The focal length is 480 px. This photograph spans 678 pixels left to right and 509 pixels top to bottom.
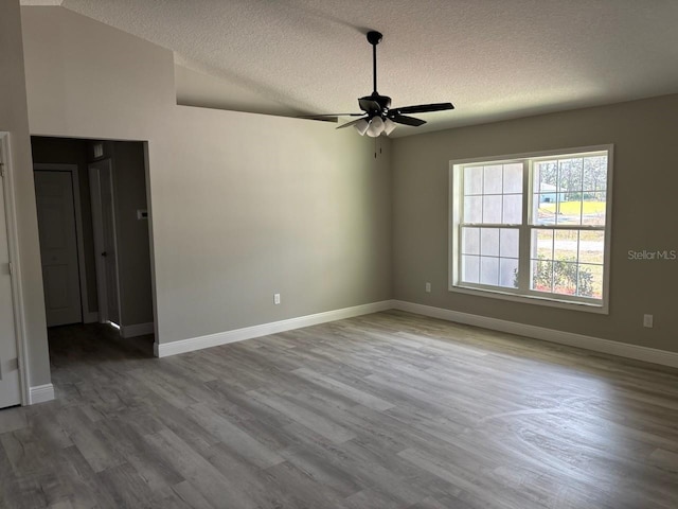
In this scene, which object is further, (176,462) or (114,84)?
(114,84)

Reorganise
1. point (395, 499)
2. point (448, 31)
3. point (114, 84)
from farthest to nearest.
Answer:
point (114, 84) → point (448, 31) → point (395, 499)

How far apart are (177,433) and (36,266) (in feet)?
5.91

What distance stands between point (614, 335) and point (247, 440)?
12.5 feet

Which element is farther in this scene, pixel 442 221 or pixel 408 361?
pixel 442 221

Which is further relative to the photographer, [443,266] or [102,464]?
[443,266]

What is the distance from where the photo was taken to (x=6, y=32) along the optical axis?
3578 mm

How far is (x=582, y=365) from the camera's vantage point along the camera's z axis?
453cm

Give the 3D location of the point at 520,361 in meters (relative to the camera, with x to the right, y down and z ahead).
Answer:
(1.78, 1.04, 4.68)

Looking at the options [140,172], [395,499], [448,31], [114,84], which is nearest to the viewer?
[395,499]

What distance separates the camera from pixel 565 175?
5215 millimetres

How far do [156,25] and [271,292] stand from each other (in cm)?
306

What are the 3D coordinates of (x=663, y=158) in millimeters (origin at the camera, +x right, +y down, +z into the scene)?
(2991, -883, 4406)

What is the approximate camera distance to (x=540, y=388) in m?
3.97

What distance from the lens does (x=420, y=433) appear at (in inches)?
128

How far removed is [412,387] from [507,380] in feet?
2.80

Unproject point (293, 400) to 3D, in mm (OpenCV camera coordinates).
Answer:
(-361, 1169, 3840)

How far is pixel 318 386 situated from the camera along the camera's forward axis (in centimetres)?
412

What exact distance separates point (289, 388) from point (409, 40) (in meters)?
3.08

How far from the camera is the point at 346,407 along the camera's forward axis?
3682mm

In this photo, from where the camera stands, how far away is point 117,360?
194 inches

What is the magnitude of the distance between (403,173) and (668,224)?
3.36 meters

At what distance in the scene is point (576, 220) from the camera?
16.9 ft
